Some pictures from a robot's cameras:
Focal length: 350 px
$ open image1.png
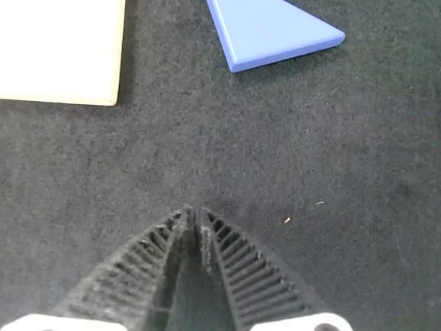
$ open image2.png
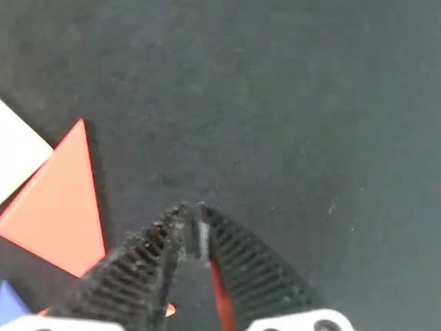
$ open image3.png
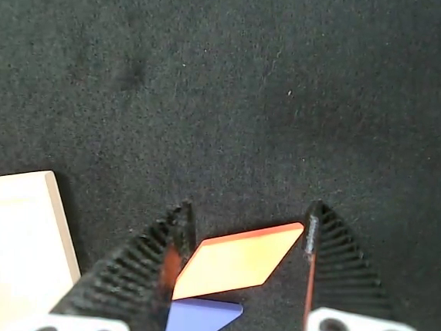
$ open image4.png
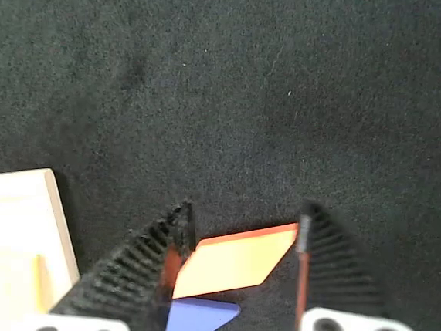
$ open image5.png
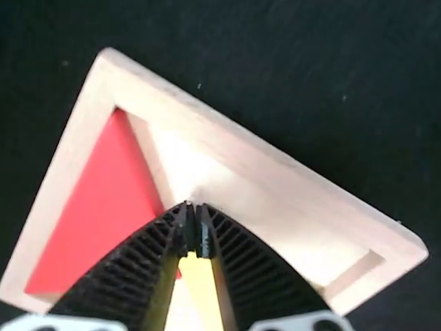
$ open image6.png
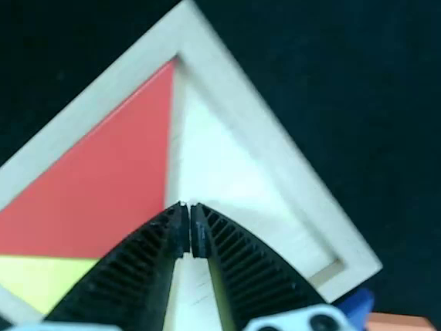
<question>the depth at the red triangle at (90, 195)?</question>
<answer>about 12.7 centimeters</answer>
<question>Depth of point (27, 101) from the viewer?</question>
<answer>about 11.2 centimeters</answer>
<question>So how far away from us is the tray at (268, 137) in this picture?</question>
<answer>about 12.7 centimeters</answer>
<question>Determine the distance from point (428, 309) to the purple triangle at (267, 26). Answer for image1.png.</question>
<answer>about 13.1 centimeters</answer>
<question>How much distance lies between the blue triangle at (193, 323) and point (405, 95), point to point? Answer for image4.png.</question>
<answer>about 14.3 centimeters</answer>
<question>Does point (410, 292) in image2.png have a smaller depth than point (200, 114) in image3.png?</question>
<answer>no</answer>
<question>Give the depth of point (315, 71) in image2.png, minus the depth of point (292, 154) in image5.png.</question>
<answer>12.4 centimeters</answer>
